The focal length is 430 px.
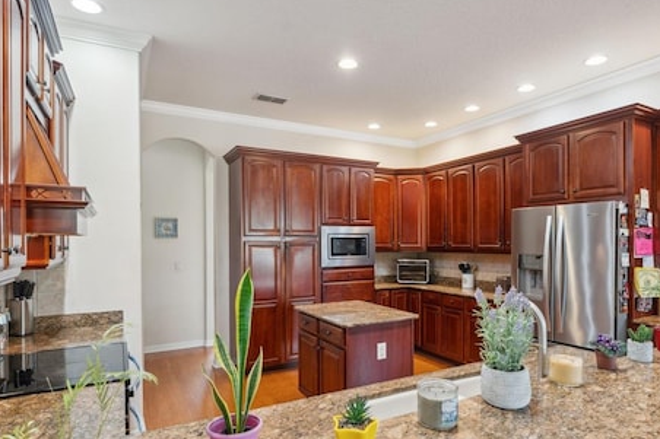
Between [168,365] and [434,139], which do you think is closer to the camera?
[168,365]

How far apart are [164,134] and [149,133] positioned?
139mm

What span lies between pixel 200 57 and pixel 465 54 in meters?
2.06

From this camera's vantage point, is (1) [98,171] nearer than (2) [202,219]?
Yes

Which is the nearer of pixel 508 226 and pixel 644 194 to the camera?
pixel 644 194

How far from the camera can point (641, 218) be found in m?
2.96

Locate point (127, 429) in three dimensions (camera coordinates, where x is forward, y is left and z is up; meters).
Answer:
(1.79, 0.82, -0.87)

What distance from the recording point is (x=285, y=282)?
468 cm

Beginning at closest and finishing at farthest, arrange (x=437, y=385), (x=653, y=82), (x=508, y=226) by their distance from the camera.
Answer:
(x=437, y=385) < (x=653, y=82) < (x=508, y=226)

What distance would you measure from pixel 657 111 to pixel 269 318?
3.91 meters

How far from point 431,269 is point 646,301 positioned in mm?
3086

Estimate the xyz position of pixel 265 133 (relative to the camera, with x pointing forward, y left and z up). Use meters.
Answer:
(5.26, 0.75, 1.02)

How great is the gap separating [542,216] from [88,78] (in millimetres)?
3551

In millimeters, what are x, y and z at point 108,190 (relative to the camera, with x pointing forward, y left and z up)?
(3043, 1479, 188)

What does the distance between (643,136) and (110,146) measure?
12.5 feet

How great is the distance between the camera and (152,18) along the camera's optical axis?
9.60 ft

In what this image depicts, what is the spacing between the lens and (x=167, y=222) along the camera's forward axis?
5.75 metres

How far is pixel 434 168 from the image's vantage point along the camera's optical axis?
545 cm

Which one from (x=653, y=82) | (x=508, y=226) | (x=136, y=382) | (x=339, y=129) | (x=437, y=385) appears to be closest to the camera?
(x=437, y=385)

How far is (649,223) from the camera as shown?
3.00 meters

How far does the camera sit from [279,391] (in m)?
3.99

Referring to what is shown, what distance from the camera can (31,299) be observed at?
109 inches

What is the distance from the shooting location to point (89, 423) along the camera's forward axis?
58.8 inches
